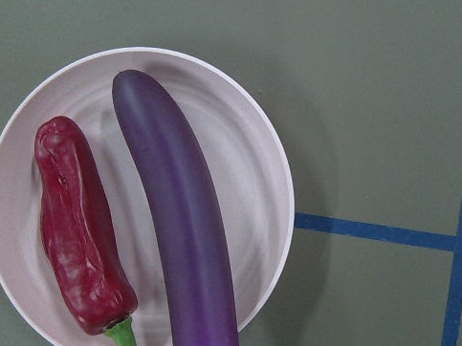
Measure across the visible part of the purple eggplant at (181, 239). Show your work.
Real size ≈ 3.8 cm
Edge pixels: (157, 245), (224, 231)
Size in pixels = sqrt((224 - 157)^2 + (245 - 231)^2) = 68 px
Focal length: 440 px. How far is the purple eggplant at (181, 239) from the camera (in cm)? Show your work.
Distance from the camera = focal length * real size / size in pixels = 440 * 3.8 / 68 = 24.6 cm
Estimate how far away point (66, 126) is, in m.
0.281
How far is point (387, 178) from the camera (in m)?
0.286
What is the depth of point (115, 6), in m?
0.308
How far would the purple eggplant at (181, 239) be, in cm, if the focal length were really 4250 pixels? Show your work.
Distance from the camera = focal length * real size / size in pixels = 4250 * 3.8 / 68 = 237.5 cm
